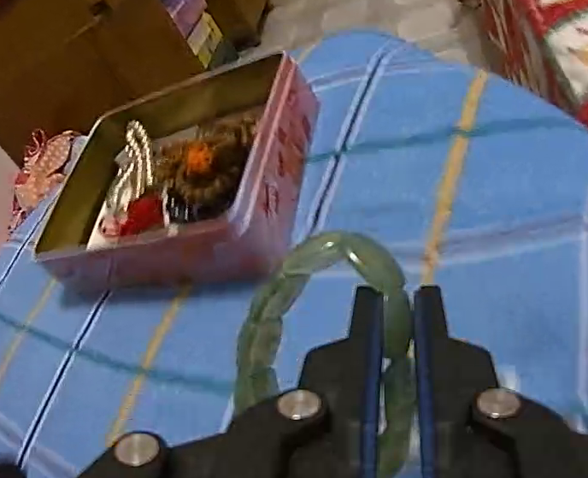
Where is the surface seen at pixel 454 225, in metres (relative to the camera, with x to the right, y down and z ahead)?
(0.074, -0.006, 0.237)

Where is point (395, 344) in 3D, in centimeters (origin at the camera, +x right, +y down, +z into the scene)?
(2.2, 2.4, 11.7)

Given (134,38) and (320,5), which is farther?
(320,5)

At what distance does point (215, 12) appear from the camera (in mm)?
1872

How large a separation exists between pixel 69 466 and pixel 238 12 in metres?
1.900

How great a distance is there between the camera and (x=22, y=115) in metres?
1.318

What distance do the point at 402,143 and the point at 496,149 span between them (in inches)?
2.35

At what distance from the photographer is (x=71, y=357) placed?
13.18 inches

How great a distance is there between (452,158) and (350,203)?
0.200 feet

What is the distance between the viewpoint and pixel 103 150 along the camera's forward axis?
1.424 feet

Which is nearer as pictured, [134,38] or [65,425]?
[65,425]

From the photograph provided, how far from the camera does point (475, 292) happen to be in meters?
0.209

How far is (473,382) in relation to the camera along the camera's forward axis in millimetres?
84

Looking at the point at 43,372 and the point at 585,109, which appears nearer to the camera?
the point at 585,109

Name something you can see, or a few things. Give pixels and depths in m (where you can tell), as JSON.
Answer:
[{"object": "tin", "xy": [227, 244], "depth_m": 0.275}, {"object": "bangle", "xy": [270, 321]}]

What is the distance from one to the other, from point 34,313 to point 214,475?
14.88 inches

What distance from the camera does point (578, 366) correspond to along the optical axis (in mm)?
162

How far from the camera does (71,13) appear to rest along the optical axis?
3.530ft
